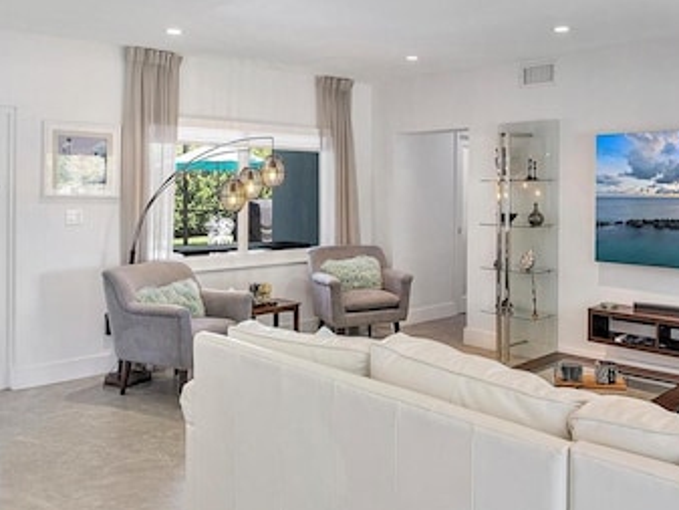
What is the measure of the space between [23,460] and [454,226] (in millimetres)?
5320

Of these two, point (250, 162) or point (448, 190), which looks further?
point (448, 190)

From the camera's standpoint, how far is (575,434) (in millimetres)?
1692

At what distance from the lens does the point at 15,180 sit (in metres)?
5.30

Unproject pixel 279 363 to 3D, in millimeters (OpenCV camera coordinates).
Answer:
(-188, 342, 2319)

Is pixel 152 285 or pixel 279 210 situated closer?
pixel 152 285

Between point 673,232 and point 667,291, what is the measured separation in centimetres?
46

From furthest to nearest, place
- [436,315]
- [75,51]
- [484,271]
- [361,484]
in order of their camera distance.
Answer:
[436,315]
[484,271]
[75,51]
[361,484]

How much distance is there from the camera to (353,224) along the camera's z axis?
7.26m

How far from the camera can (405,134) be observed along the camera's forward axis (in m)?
7.33

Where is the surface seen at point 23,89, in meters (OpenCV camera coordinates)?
(-2.33, -1.24, 5.27)

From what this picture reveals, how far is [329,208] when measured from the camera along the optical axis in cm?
727

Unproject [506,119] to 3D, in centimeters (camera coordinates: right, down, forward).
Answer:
(153, -123, 622)

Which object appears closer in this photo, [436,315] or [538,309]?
[538,309]

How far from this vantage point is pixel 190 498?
2.79 meters

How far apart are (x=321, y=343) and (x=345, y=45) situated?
3.67 m

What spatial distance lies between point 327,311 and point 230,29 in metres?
2.64

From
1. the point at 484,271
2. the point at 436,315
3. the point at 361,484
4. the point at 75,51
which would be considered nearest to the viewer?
the point at 361,484

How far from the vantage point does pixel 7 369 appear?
212 inches

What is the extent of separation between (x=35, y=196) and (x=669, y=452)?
4960 mm

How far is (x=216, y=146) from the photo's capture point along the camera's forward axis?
635 centimetres

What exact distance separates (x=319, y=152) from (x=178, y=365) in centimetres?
308

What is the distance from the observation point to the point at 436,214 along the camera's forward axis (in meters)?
7.92
